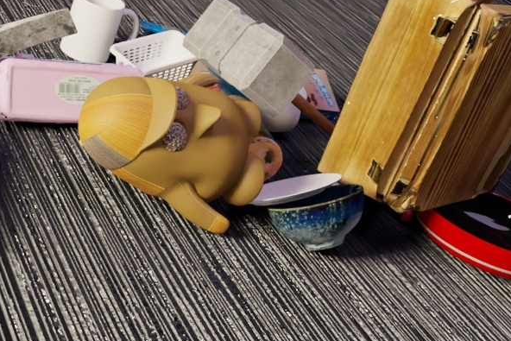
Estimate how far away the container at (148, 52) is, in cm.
116.8
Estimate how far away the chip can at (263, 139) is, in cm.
108.8
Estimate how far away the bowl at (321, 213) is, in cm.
92.5
